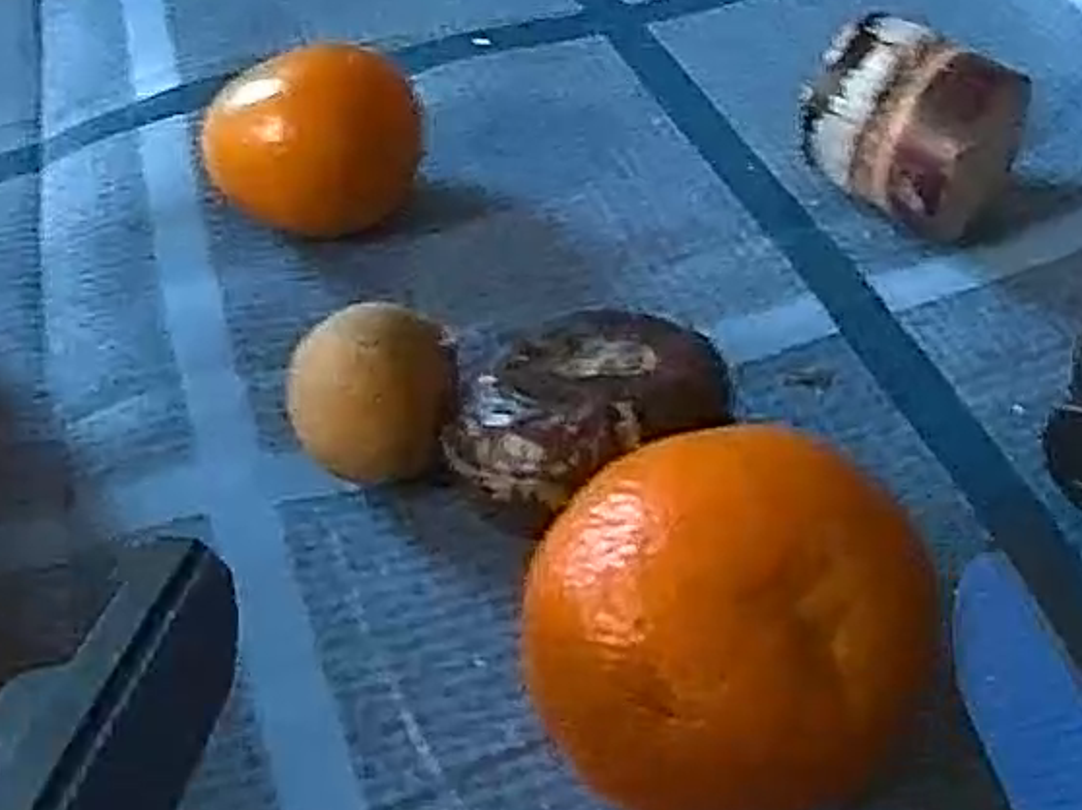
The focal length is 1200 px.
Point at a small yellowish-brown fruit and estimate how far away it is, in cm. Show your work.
Position in the image: (377, 371)
Endpoints: (344, 477), (391, 303)
Size in the image = √((391 − 344)² + (477 − 303)²) = 180 px
Actual size ≈ 2.6 cm
Distance from the camera = focal length × actual size / size in the image = 1200 × 2.6 / 180 = 17.3 cm
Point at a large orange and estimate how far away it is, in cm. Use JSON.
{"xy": [731, 605], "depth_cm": 11.4}
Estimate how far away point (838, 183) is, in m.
0.21
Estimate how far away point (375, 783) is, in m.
0.14
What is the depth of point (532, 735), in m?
0.14
